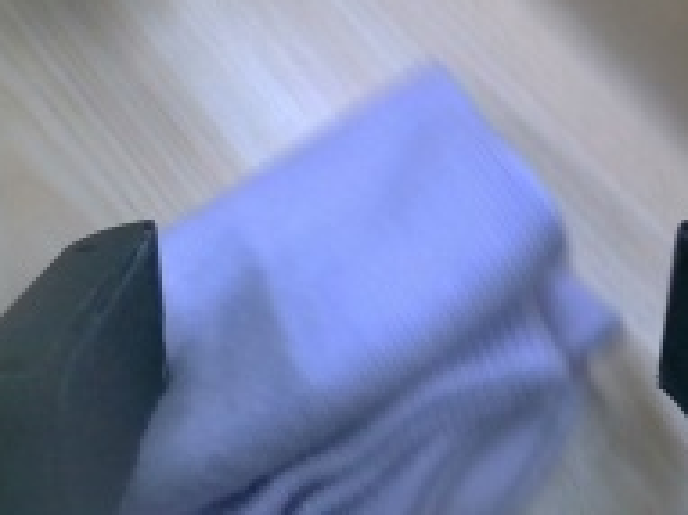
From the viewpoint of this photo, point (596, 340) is 12 cm away.
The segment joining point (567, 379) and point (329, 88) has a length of 7 cm.
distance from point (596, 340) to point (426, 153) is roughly 4 cm
